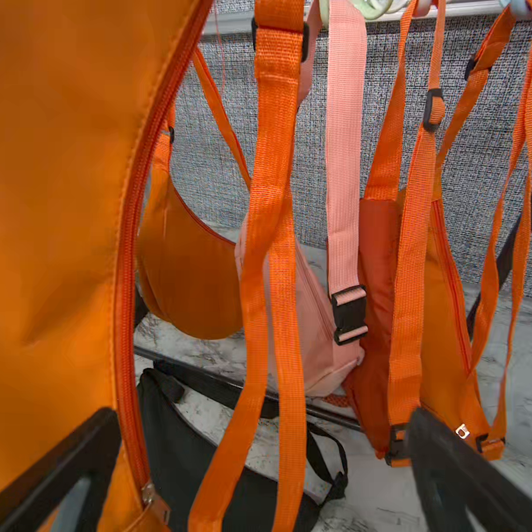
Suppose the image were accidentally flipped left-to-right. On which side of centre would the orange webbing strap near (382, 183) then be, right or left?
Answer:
left
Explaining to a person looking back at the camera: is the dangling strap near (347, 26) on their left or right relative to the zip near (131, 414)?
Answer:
left
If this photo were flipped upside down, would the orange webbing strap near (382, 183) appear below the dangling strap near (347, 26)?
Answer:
no
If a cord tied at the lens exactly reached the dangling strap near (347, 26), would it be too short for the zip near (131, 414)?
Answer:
no
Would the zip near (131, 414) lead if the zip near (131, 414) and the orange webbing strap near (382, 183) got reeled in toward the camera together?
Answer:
yes
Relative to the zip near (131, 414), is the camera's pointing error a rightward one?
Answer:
yes
